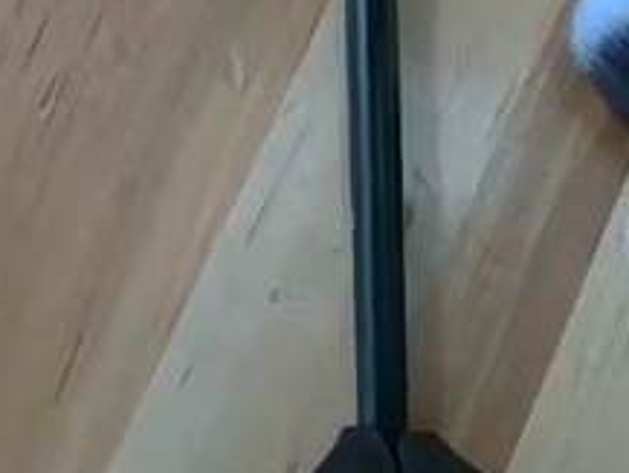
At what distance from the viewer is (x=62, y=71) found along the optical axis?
0.100m

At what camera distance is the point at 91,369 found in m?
0.095

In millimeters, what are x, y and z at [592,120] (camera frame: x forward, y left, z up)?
(102, -30, 12)

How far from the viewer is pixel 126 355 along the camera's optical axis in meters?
0.095

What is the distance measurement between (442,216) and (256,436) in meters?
0.030

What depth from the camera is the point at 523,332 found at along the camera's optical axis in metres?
0.097

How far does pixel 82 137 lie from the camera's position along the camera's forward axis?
9.9 cm

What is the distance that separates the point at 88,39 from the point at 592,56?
53mm

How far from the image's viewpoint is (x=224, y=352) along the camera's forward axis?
9.6 centimetres

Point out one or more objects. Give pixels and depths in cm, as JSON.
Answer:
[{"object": "thin brush", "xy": [369, 134], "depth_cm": 9.9}]

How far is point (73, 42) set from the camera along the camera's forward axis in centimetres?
10.0

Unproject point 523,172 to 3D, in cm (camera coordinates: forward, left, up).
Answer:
(10.0, -2.2, 0.7)

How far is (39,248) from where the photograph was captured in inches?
3.81

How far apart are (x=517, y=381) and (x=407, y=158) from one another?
2.6 cm
